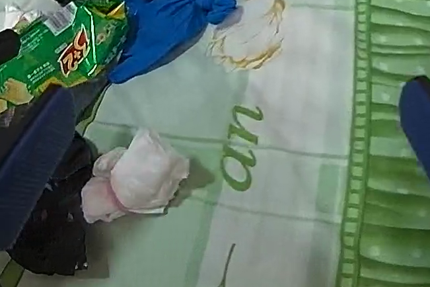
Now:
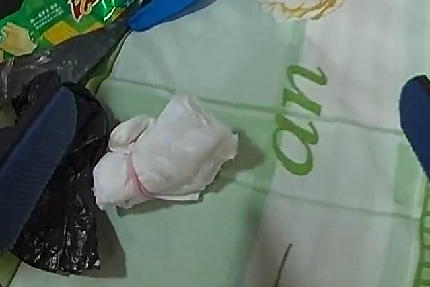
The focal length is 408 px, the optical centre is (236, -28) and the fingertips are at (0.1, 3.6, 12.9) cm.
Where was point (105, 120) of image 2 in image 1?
[90, 153]
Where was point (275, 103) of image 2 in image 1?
[223, 136]
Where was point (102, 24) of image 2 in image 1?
[87, 78]
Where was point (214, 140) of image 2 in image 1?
[169, 162]
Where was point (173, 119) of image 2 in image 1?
[138, 147]
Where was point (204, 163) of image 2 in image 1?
[164, 182]
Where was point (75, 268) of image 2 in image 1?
[67, 271]
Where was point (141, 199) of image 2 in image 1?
[119, 213]
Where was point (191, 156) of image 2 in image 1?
[155, 176]
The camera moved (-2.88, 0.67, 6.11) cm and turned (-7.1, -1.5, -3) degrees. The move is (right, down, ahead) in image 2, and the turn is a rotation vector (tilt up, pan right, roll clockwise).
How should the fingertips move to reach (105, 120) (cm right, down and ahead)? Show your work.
In image 1: (90, 153)
Lens distortion: too large to triangulate
Depth ≈ 21.2 cm
Right of the camera ≈ -7.4 cm
Down from the camera ≈ 8.4 cm
Offset = (right, down, depth) - fingertips = (-7.4, 8.4, 21.2) - (0.1, 3.6, 12.9) = (-7.5, 4.8, 8.3) cm
Between the fingers? no
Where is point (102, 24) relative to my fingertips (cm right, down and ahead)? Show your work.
In image 1: (87, 78)
Lens distortion: too large to triangulate
Depth ≈ 28.5 cm
Right of the camera ≈ -9.7 cm
Down from the camera ≈ 3.8 cm
Offset = (right, down, depth) - fingertips = (-9.7, 3.8, 28.5) - (0.1, 3.6, 12.9) = (-9.8, 0.2, 15.6) cm
Between the fingers? no
